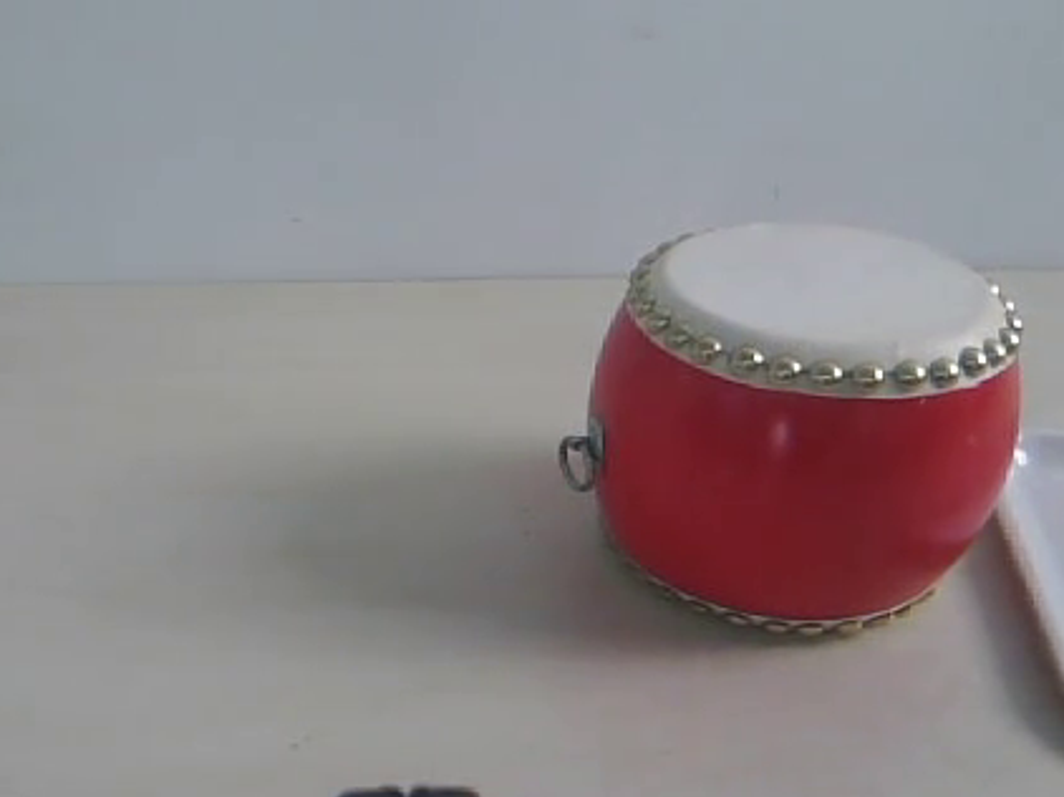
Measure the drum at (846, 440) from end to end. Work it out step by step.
Actual span ≈ 13.5 cm
Edges: (604, 340), (995, 502)
Apparent span = sqrt((995 - 604)^2 + (502 - 340)^2) = 423 px
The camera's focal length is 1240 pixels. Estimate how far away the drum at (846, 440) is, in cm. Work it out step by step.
Distance from the camera = focal length * actual span / apparent span = 1240 * 13.5 / 423 = 39.6 cm
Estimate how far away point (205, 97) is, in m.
0.60
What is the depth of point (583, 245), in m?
0.65
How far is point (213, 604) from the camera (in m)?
0.43
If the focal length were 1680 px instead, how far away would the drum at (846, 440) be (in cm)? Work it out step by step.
Distance from the camera = focal length * actual span / apparent span = 1680 * 13.5 / 423 = 53.6 cm
